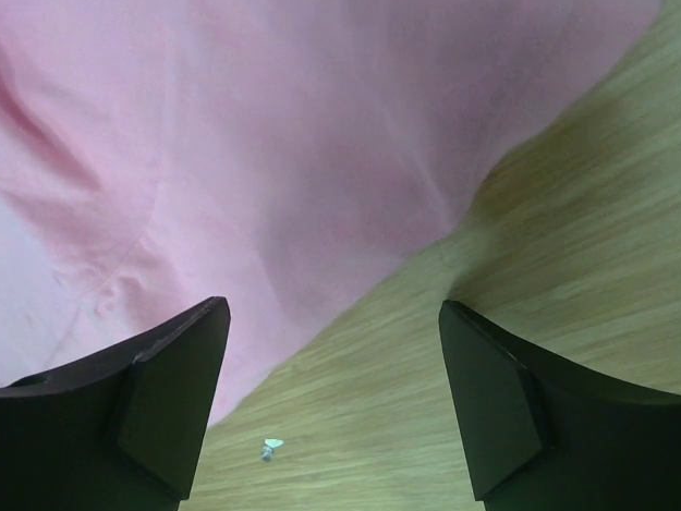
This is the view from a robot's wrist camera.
What's the depth of the white scrap at pixel (x=272, y=445) in this frame?
0.252 metres
What's the depth of point (x=437, y=385) in this frame?
0.171 metres
What's the depth of point (x=268, y=122) in this frame?
0.146 metres
What's the depth of point (x=284, y=440) in this frame?
0.244 metres
What's the depth of point (x=583, y=312) in this frame?
0.130 metres
What's the depth of point (x=113, y=47) in this frame?
0.161 metres
